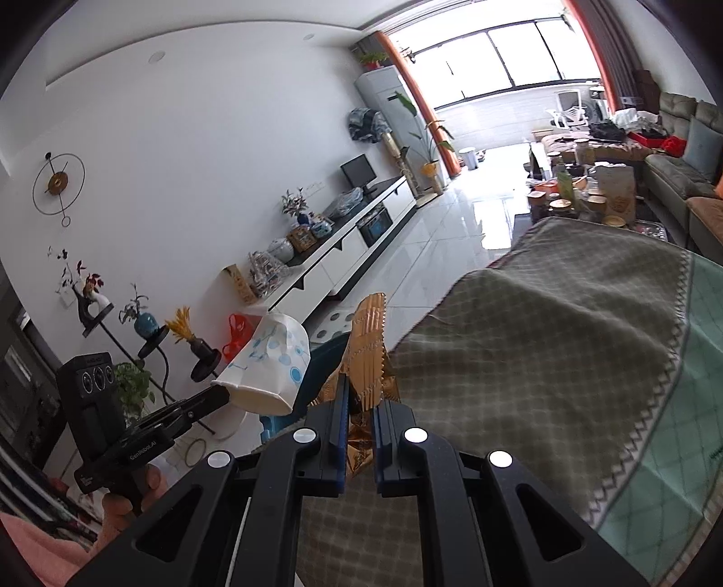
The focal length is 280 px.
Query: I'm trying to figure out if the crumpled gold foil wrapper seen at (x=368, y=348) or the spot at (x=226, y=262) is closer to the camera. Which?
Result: The crumpled gold foil wrapper seen at (x=368, y=348).
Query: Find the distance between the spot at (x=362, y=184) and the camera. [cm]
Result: 247.6 cm.
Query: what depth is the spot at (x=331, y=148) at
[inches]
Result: 91.0 in.
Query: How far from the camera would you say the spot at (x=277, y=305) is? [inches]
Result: 62.5 in.
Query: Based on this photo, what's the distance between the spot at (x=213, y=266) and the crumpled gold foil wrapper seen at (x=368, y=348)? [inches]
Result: 69.6 in.
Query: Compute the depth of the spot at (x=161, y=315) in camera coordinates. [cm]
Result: 134.6 cm.
